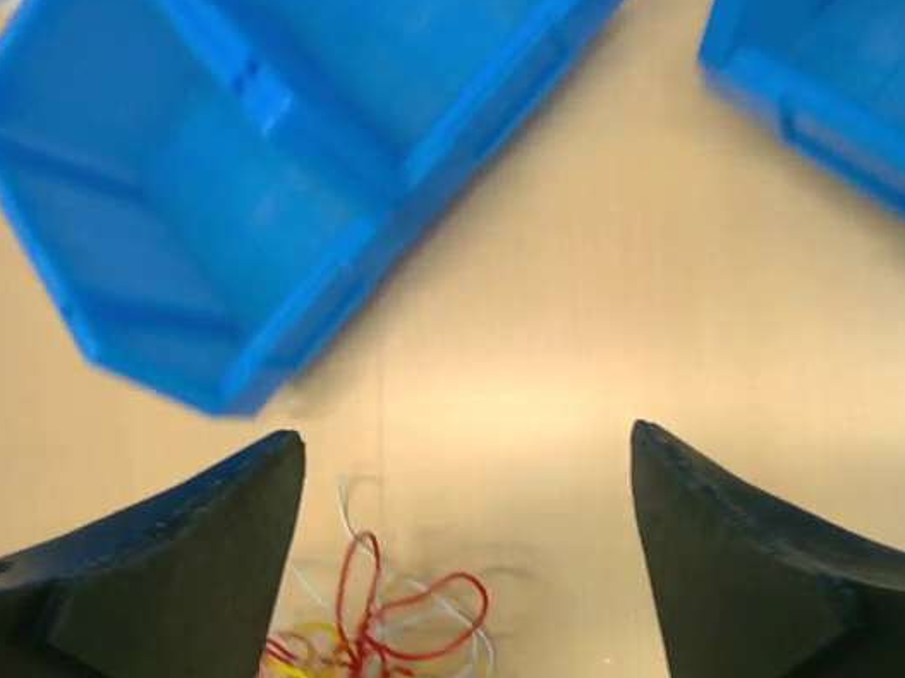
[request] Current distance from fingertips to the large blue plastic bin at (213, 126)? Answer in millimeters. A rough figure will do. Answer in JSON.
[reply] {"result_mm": 382}
